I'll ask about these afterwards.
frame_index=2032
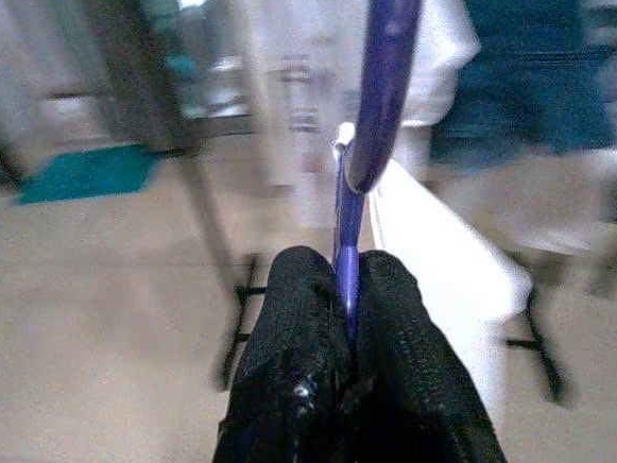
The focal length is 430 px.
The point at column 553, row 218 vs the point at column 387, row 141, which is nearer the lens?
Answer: the point at column 387, row 141
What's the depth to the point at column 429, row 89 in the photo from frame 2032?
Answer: roughly 49.1 cm
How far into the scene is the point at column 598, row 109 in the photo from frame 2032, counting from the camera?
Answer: roughly 45.2 cm
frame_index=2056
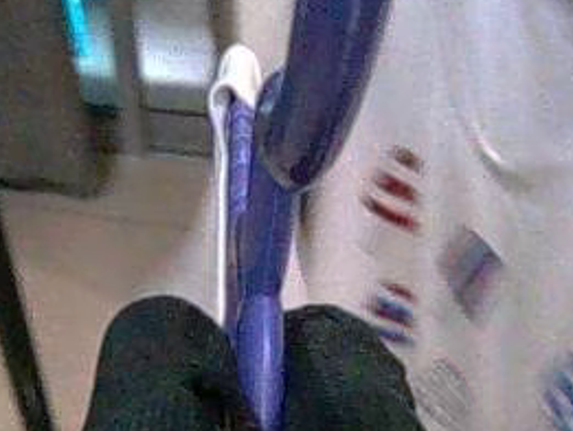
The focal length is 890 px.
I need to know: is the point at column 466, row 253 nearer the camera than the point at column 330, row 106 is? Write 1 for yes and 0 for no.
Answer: 0
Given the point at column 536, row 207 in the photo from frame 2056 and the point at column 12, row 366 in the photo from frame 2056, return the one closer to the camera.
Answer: the point at column 536, row 207 in the photo from frame 2056
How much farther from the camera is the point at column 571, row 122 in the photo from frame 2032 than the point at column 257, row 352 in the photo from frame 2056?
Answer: 38.1 cm
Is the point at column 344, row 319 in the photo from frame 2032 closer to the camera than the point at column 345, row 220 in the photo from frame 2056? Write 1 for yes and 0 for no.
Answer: 1
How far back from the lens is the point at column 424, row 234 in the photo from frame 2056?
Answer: roughly 43.9 cm
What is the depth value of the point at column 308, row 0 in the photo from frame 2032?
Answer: roughly 57.6 cm
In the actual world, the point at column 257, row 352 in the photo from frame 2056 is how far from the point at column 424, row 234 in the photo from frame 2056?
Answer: roughly 36.5 cm
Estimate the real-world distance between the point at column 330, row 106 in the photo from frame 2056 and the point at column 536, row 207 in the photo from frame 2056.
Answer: roughly 31.7 cm
